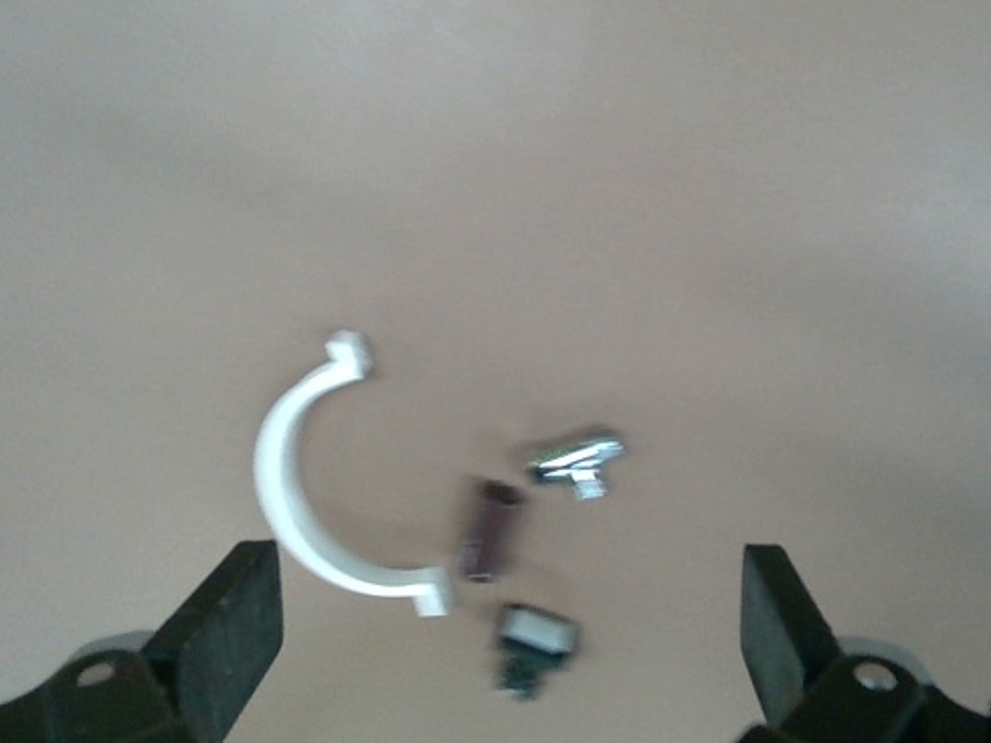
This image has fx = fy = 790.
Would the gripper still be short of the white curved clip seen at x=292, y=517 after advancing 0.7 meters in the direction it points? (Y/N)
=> N
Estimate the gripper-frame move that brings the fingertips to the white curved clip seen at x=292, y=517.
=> 0.173 meters left, then 0.123 meters down, then 0.359 meters forward
